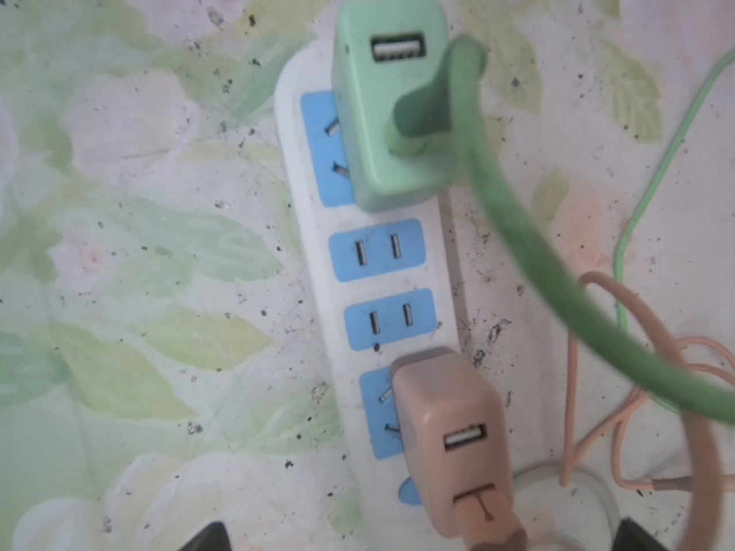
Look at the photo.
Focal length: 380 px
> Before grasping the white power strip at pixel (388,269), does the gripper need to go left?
Yes.
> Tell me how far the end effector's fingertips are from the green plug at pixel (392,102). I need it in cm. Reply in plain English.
Estimated at 10 centimeters.
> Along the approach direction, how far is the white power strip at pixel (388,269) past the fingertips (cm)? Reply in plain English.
I'd say 7 centimeters.
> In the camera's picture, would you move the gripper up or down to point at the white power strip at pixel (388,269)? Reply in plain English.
Move the hand up.
